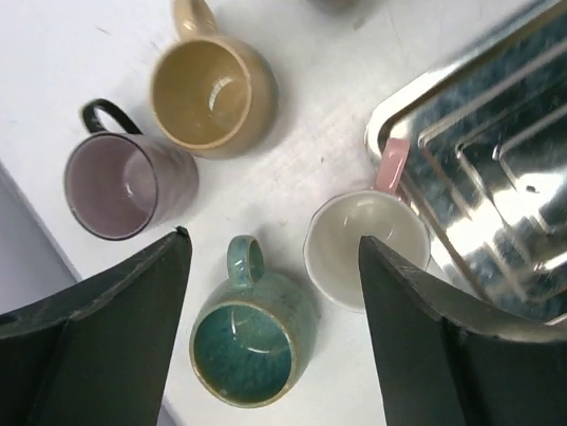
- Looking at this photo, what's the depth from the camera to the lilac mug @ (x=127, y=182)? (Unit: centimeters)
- 42.7 cm
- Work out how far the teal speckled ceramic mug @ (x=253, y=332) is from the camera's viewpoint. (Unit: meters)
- 0.410 m
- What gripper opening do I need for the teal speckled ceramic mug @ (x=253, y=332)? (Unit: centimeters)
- 9.7 cm
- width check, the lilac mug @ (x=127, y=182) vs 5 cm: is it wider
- yes
